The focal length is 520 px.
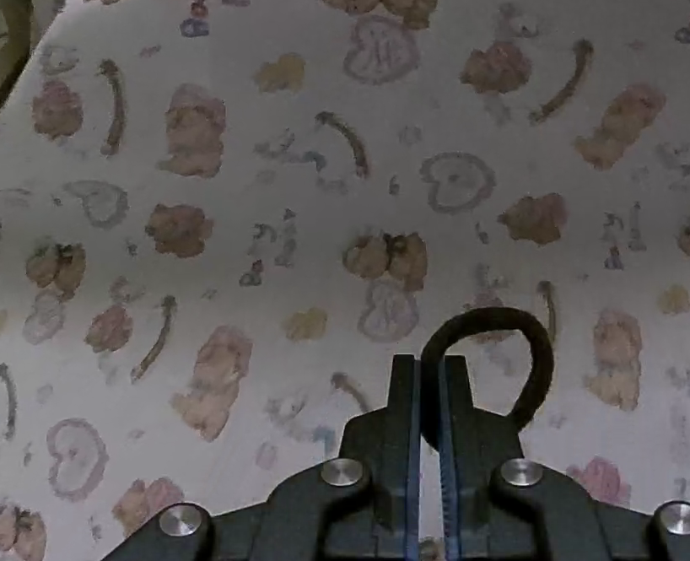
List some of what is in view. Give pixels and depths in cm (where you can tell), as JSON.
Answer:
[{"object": "black hair tie", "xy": [538, 348]}, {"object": "teddy-bear sheet", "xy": [425, 96], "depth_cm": 17.7}]

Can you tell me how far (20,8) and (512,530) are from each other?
1.613ft

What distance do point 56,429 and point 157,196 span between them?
11.5 centimetres

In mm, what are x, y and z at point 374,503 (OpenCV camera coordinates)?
(4, 36, 78)

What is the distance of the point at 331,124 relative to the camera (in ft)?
0.622

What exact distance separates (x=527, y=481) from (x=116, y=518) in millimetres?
173

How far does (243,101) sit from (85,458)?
158 mm

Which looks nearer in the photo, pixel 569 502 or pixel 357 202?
pixel 569 502

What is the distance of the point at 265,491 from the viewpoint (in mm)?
183

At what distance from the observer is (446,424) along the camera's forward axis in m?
0.092

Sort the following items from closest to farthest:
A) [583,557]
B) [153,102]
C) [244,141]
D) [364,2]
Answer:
[583,557], [364,2], [153,102], [244,141]

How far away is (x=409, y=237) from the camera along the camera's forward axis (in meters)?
0.235

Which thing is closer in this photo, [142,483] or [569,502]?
[569,502]

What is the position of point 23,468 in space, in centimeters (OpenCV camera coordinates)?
(-14.6, 8.6, 18.9)

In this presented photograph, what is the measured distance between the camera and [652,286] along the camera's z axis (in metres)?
0.211

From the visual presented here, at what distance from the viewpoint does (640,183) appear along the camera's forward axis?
0.206 metres

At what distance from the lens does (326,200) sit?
0.227 meters

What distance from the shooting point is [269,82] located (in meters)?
0.170
